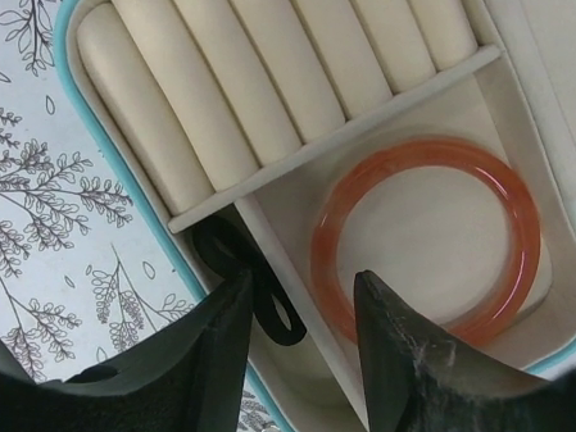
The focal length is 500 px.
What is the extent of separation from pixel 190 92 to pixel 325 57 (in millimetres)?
36

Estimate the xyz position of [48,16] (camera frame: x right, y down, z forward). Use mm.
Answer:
(-72, -60, 152)

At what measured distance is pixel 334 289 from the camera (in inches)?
6.29

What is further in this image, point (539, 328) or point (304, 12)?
point (539, 328)

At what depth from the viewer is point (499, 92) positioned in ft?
0.464

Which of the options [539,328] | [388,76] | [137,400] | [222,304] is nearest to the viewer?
[137,400]

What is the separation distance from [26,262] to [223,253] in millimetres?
75

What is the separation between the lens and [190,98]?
12.8 cm

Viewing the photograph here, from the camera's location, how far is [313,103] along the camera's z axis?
0.133 meters

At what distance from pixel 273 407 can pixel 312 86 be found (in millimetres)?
90

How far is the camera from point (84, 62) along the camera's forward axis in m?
0.125

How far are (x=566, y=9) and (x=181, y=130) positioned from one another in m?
0.107

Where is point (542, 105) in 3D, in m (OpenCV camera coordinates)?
(0.070, -0.030, 0.135)

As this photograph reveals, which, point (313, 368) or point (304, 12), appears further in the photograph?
point (313, 368)

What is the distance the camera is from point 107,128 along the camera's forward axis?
0.125 m

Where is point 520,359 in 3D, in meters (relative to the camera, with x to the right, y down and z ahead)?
(0.074, 0.046, 0.157)

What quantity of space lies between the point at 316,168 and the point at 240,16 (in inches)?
1.94

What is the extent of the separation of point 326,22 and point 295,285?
7.1 cm

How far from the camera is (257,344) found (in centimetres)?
14.8

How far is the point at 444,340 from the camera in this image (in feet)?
0.293

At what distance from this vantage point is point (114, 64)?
0.410ft

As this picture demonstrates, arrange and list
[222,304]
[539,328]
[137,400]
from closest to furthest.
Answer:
[137,400], [222,304], [539,328]

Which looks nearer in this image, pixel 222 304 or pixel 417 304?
pixel 222 304
